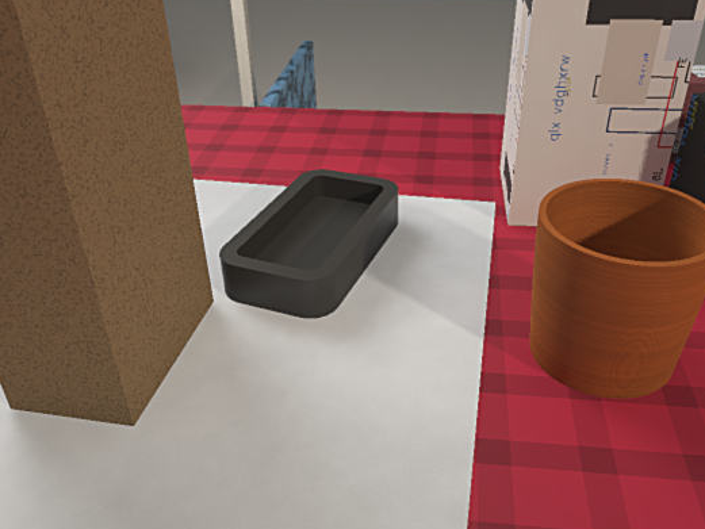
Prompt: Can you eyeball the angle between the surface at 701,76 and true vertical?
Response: 88 degrees.

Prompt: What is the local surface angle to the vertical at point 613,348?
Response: 4 degrees.

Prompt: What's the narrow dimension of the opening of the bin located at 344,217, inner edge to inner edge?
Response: 4.8 cm.

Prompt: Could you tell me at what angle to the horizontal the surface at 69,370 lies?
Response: 90 degrees.

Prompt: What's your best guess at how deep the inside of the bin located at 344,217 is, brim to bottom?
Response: 1.5 cm.

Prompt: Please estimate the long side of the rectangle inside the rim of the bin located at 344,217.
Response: 10.2 cm.

